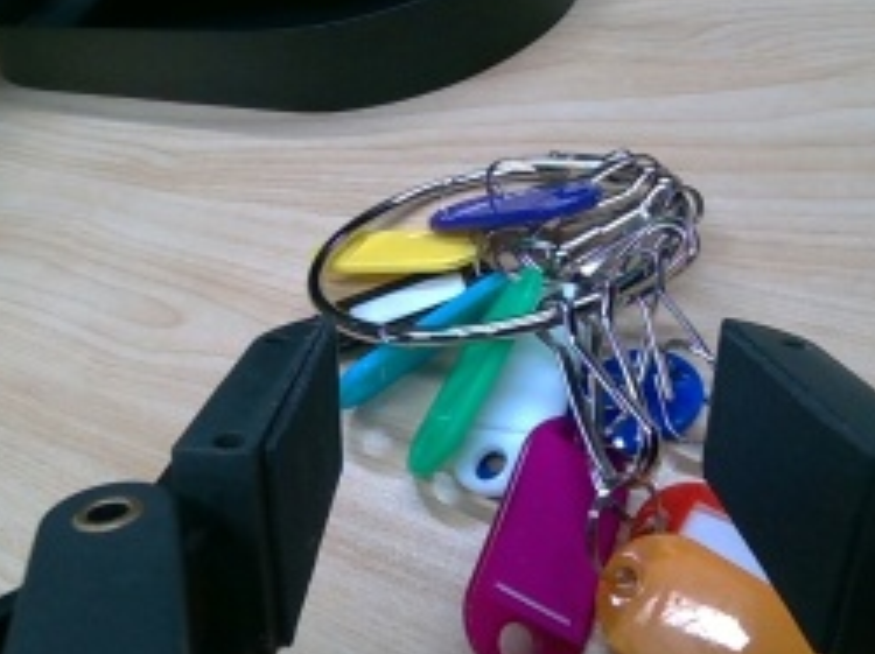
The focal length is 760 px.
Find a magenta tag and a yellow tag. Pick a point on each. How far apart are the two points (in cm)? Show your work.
Magenta tag: pixel (530, 592), depth ≈ 12.1 cm
Yellow tag: pixel (386, 253), depth ≈ 19.0 cm
Gap in the image plane ≈ 6.9 cm
Depth gap = 19.0 − 12.1 = 6.9 cm
Total distance = √(gap in the image plane² + depth gap²) = √(6.9² + 6.9²) = 9.8 cm
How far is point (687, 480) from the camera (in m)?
0.14
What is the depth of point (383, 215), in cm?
20.8
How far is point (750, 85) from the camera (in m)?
0.22
